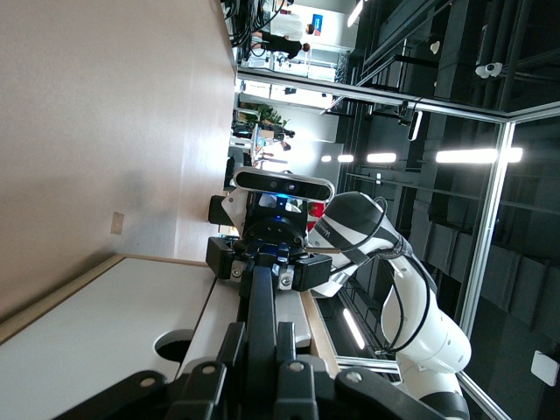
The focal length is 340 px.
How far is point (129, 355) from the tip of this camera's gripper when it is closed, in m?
0.09

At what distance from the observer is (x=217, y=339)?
217 millimetres

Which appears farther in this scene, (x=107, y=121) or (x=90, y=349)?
(x=107, y=121)

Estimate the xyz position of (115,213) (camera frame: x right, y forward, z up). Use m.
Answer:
(-0.176, 0.354, 0.001)

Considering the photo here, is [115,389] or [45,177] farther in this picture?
[45,177]

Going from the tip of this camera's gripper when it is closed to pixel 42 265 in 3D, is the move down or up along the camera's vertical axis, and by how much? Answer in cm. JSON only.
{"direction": "up", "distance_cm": 2.5}

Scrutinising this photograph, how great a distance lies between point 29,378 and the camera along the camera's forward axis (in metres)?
0.17

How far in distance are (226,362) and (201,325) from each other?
115 mm

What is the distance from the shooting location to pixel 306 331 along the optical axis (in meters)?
0.24

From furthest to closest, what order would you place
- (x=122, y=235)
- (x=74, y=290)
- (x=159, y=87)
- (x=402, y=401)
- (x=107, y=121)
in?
(x=159, y=87) > (x=122, y=235) > (x=107, y=121) > (x=74, y=290) > (x=402, y=401)

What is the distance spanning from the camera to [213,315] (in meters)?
0.25

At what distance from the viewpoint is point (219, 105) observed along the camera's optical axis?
1.02 m

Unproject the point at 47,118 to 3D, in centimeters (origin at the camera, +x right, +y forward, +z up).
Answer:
(-15.7, 22.5, 6.4)

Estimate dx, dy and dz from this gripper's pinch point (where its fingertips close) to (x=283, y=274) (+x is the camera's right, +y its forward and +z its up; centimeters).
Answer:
(1.1, 13.9, 0.8)

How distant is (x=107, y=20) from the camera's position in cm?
28.7

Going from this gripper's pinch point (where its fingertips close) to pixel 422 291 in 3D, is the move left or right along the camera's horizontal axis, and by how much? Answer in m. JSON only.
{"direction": "right", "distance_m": 0.240}

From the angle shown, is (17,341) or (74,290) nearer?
(17,341)

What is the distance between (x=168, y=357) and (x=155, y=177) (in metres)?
0.32

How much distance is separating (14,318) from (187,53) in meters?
0.49

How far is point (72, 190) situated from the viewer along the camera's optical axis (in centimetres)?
26.6

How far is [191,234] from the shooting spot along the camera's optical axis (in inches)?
31.80

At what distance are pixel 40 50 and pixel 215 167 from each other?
0.93 meters

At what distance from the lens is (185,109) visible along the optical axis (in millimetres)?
607

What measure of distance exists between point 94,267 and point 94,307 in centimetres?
8.1

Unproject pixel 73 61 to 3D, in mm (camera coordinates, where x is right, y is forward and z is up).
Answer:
(-153, 245, 111)

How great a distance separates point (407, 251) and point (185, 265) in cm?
35.9

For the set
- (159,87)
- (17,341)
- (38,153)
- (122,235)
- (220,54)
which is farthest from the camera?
(220,54)
